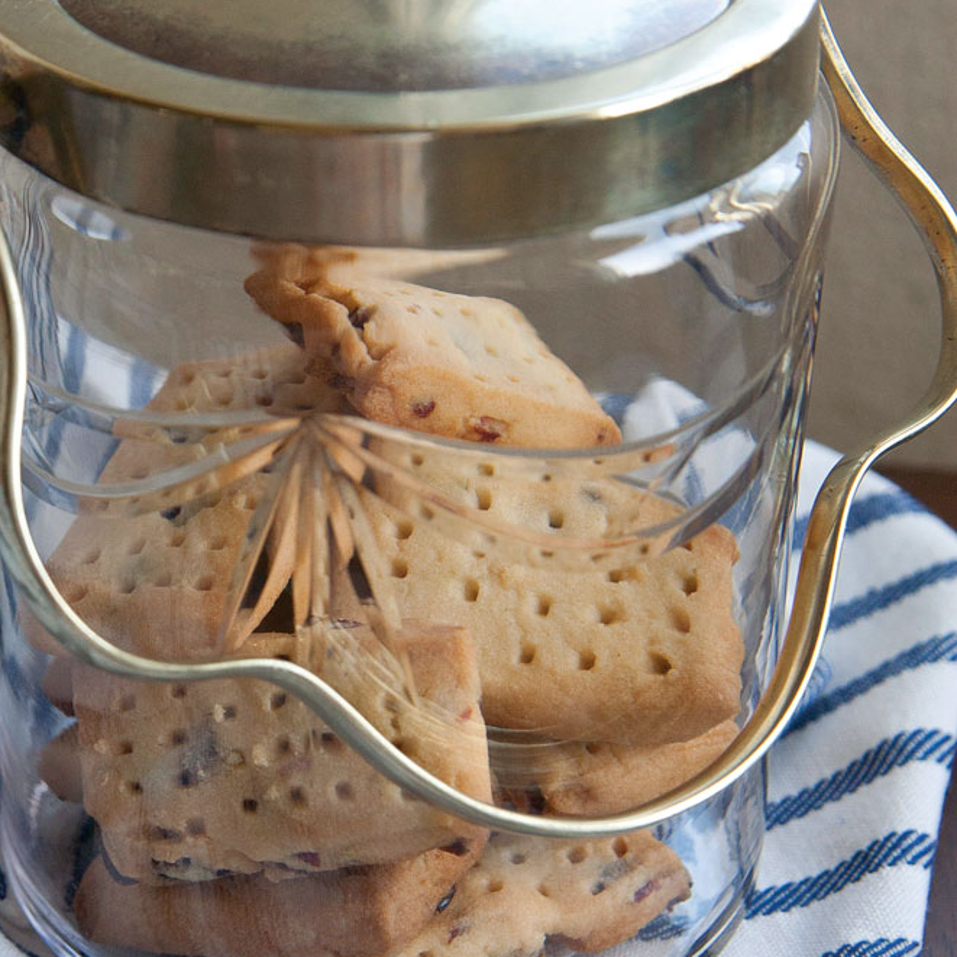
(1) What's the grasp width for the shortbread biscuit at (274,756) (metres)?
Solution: Roughly 0.039 metres
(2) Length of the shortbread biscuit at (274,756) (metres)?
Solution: Roughly 0.064 metres
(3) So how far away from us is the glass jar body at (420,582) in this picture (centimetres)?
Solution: Roughly 47.6 centimetres
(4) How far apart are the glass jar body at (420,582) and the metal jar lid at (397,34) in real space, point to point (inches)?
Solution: Roughly 3.5 inches
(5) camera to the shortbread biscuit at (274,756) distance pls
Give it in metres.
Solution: Roughly 0.475 metres
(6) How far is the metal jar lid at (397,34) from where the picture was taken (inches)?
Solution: Roughly 17.4 inches
